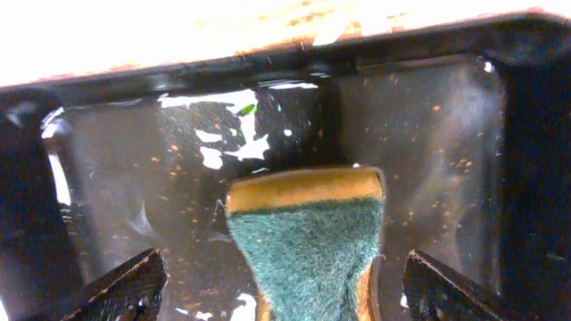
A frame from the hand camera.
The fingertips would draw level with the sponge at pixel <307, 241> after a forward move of 8 mm.
